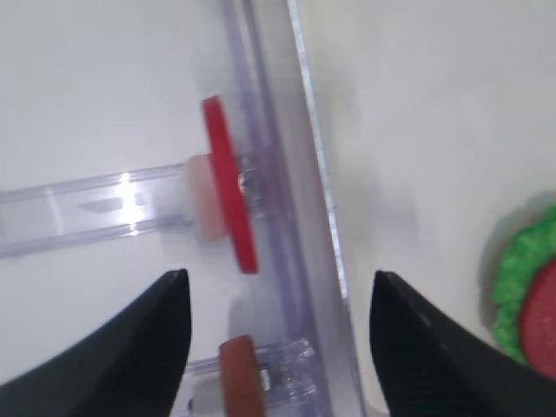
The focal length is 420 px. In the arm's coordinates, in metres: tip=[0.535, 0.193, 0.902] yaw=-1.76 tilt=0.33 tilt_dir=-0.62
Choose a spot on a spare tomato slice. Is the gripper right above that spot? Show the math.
Spare tomato slice: at (229, 208)
Where the gripper would land: (263, 250)
Offset right in the picture ≈ -0.013 m
Offset up in the picture ≈ 0.018 m
Picture right, in the arm's axes = (cos(yaw), sin(yaw)) = (cos(-1.76), sin(-1.76)) = (-0.188, -0.982)
Picture up, in the arm's axes = (-sin(yaw), cos(yaw)) = (0.982, -0.188)
Move = offset right * picture right + offset up * picture up = -0.013 * (-0.188, -0.982) + 0.018 * (0.982, -0.188) = (0.020, 0.009) m
Target = tip + move = (0.535, 0.193) + (0.020, 0.009) = (0.555, 0.202) m
Distance to move = sqrt(0.020^2 + 0.009^2) = 0.022 m
Lined up (within 0.02 m)? 0.022 >= 0.02, so no
